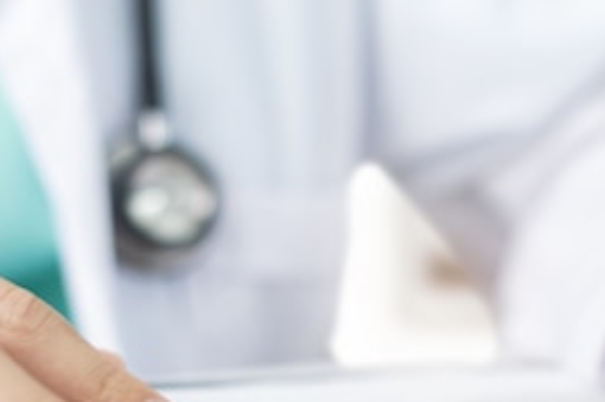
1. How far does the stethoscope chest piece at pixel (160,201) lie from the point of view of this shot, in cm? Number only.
95.4
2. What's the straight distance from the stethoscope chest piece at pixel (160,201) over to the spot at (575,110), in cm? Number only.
19.8
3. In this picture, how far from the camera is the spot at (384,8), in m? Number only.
1.072
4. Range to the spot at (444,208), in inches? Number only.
44.5
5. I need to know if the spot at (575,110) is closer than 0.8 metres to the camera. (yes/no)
no
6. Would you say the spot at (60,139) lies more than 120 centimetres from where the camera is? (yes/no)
no
